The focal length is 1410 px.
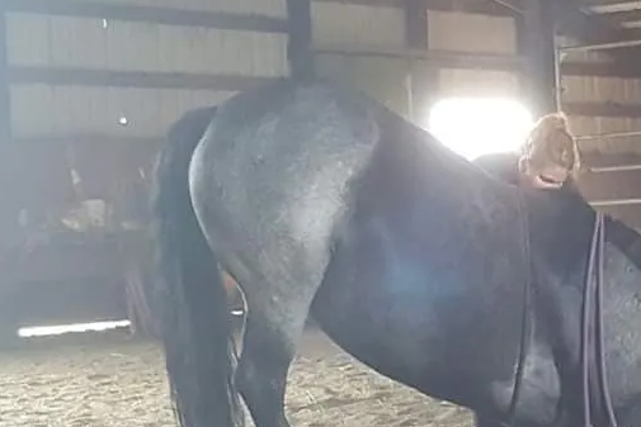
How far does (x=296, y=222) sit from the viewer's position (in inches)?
141

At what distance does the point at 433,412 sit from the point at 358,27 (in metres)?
8.59

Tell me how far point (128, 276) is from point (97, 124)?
27.2ft

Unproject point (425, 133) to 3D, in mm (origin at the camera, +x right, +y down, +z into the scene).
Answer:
(283, -215, 3771)

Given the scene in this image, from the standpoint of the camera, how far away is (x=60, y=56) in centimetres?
1200

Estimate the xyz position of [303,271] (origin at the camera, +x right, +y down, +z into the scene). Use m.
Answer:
(-0.04, 0.15, 3.60)

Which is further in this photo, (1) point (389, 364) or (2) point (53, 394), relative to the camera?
(2) point (53, 394)

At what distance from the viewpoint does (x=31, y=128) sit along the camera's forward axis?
38.8 feet

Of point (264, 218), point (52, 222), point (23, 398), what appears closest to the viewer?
point (264, 218)

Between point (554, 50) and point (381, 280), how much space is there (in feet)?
23.5

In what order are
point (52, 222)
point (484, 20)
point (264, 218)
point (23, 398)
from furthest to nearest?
point (484, 20)
point (52, 222)
point (23, 398)
point (264, 218)

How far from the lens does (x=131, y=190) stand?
12.2m

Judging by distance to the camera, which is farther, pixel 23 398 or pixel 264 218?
pixel 23 398

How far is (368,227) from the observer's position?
3661mm

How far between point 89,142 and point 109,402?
545cm

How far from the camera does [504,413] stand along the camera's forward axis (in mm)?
3726

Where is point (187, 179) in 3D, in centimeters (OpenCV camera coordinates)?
(-36, -9, 380)

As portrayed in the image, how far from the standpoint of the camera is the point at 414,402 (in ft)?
20.4

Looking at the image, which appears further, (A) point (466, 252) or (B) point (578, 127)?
(B) point (578, 127)

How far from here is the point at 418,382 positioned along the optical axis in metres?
3.76

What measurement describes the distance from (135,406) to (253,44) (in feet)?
22.9

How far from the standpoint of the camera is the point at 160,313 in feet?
12.4

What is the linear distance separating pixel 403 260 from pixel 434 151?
1.05ft
